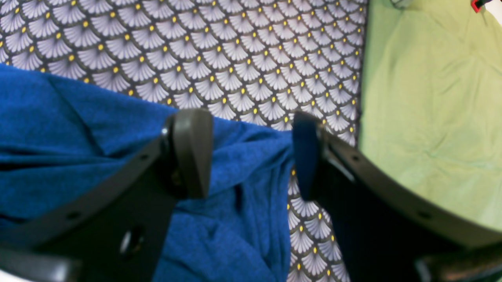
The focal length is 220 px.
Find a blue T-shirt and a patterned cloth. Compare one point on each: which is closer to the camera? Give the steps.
Blue T-shirt: pixel (58, 129), depth ≈ 18.2 cm
Patterned cloth: pixel (235, 50), depth ≈ 26.0 cm
Depths: 18.2 < 26.0
Answer: blue T-shirt
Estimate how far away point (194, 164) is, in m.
0.086
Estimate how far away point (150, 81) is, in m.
0.225
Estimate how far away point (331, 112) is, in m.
0.289
